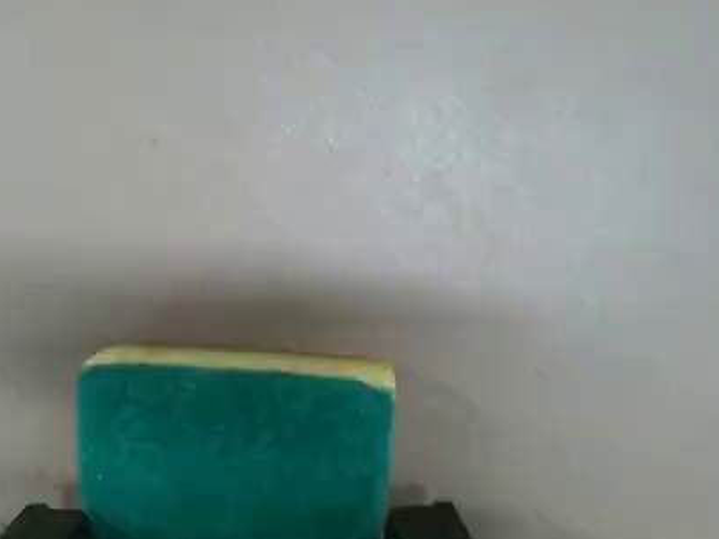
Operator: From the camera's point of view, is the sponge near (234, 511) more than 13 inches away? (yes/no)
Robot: No
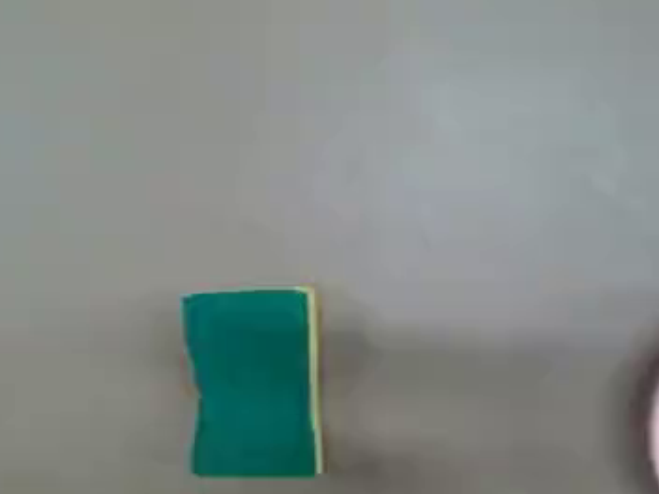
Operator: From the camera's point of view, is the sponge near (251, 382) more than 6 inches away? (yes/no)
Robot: Yes
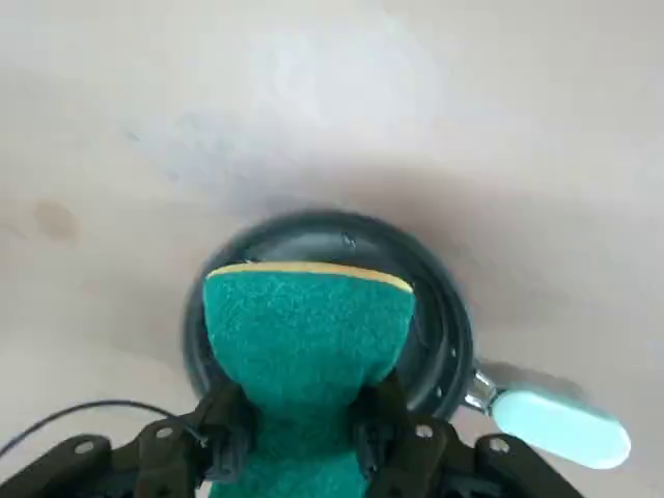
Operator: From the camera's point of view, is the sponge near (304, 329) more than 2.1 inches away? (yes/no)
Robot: Yes
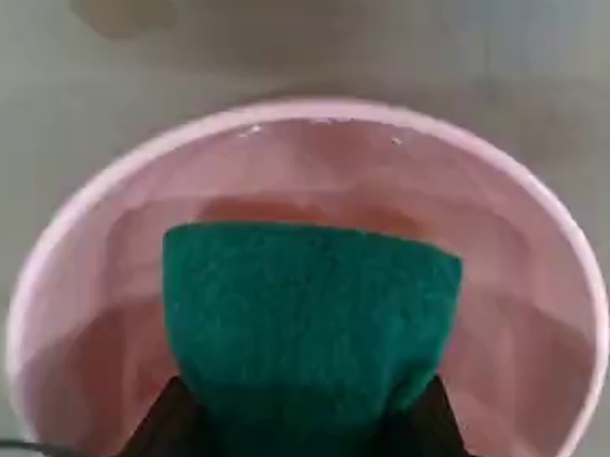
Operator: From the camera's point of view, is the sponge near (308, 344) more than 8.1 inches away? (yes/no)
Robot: No
